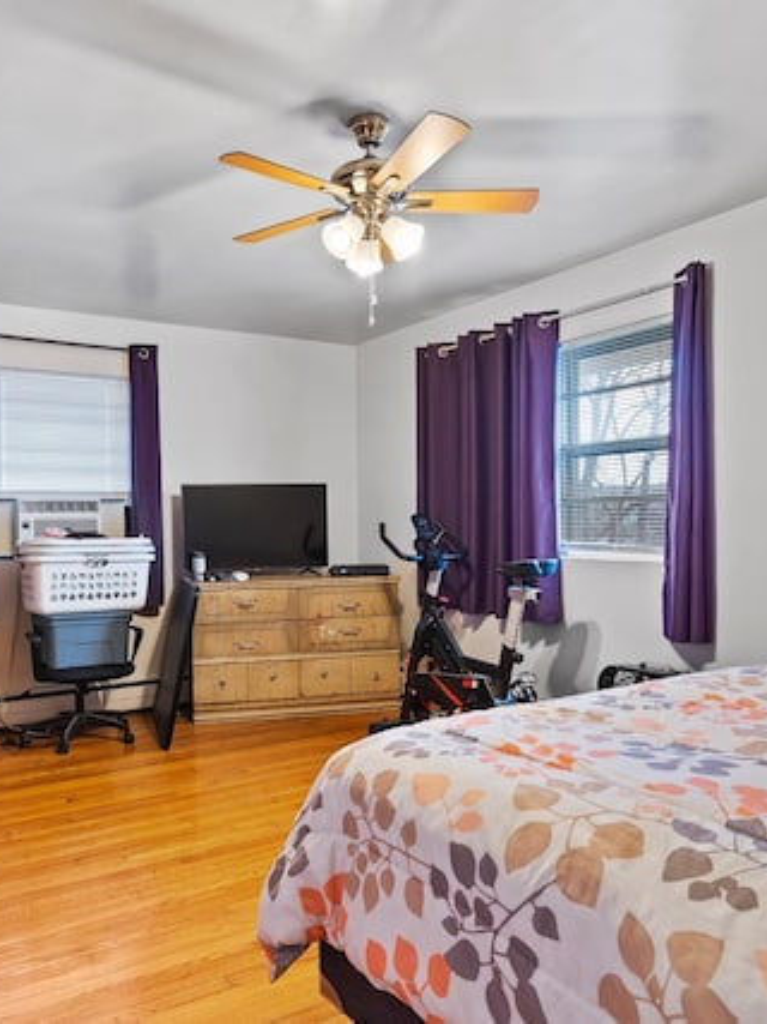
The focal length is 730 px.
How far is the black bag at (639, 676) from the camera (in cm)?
317.2
